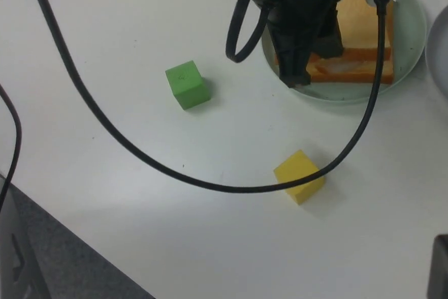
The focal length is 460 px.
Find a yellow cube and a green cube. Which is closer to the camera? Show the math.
Yellow cube: pixel (297, 168), depth ~ 45.6 cm
Green cube: pixel (191, 92), depth ~ 51.5 cm
Compare the depths: 45.6 < 51.5
Closer: yellow cube
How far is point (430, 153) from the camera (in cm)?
48.1
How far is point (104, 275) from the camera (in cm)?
135.5
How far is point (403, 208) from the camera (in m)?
0.46
